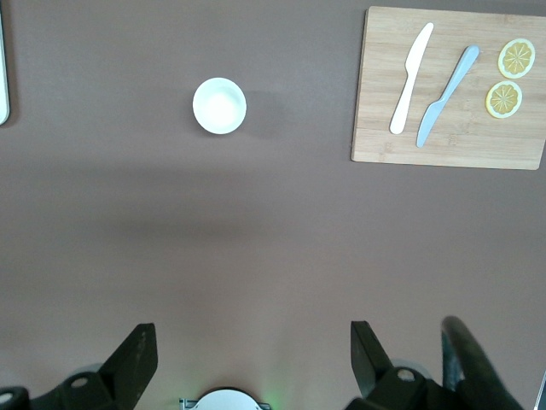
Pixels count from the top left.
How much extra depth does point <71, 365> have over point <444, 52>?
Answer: Around 5.3 in, I think.
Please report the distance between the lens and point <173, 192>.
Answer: That's 22.7 in.
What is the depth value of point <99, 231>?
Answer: I'd estimate 23.2 in.
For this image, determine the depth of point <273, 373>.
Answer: About 26.4 in from the camera.
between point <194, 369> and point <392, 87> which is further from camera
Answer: The farther one is point <194, 369>.
